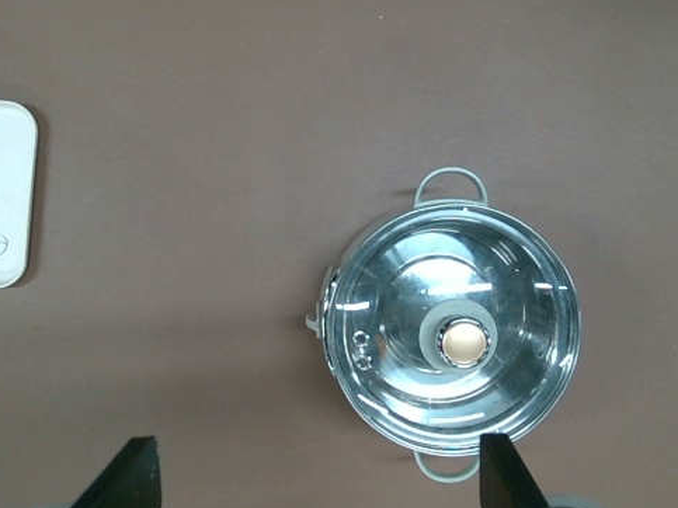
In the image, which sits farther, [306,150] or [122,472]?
[306,150]

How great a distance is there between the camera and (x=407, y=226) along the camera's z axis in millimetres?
512

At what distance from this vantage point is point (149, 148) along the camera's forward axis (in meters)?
0.643

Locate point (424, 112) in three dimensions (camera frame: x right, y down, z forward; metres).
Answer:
(0.100, -0.165, 0.630)

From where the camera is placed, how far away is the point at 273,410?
0.649 metres

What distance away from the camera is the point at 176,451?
2.148ft

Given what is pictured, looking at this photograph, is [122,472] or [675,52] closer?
[122,472]

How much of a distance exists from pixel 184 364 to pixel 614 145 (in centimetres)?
56.9

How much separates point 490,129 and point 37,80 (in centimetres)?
53.7

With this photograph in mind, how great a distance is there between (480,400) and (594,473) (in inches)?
7.97

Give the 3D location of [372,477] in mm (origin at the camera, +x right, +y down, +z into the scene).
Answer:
(40, 267, 648)

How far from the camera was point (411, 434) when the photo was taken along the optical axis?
20.38 inches

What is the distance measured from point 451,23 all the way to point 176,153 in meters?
0.357

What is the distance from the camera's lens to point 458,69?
0.627 m

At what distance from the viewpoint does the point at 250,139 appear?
0.638 metres

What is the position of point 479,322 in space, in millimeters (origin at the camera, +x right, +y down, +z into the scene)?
(120, 58, 462)

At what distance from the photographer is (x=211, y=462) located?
2.145 feet

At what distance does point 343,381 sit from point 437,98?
34.0 centimetres

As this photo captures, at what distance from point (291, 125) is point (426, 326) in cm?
29.7

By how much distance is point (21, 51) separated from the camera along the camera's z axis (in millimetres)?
644

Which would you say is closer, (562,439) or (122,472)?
(122,472)
